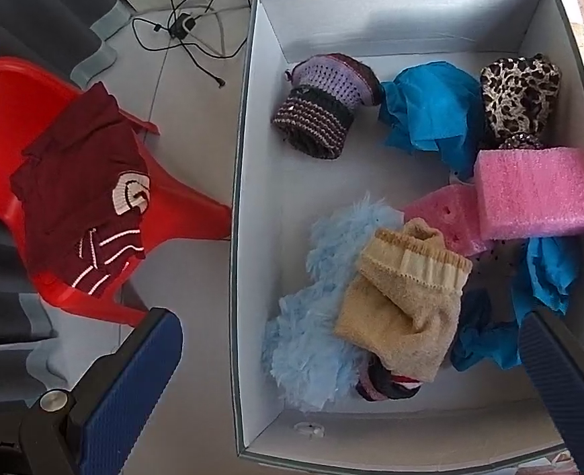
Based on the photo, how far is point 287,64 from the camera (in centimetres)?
32.3

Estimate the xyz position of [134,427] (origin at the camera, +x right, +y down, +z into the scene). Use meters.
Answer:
(-0.038, 0.045, 0.085)

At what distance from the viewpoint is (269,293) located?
0.875 feet

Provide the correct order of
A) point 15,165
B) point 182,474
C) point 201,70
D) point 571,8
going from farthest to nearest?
point 201,70 → point 182,474 → point 15,165 → point 571,8

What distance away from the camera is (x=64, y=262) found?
649 mm

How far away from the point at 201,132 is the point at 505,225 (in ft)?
2.941

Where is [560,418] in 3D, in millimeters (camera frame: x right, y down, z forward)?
(59, 44, 74)

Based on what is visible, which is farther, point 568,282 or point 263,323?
point 263,323

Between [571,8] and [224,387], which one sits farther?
[224,387]

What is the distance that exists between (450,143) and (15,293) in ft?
3.496

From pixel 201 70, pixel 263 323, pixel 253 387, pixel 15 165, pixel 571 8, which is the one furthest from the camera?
pixel 201 70

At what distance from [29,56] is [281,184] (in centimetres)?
92.1

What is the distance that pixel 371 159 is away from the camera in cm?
29.4

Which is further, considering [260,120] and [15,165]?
[15,165]

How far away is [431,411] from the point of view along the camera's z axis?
254 millimetres

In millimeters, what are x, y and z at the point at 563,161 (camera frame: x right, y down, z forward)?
(147, -39, 187)

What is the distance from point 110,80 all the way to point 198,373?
0.849 metres

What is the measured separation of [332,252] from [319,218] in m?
0.049

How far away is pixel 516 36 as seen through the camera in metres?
0.259

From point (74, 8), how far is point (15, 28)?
0.224 m

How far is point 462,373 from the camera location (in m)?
0.255

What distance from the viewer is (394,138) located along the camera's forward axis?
25.3 cm

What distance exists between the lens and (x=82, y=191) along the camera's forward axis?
25.62 inches
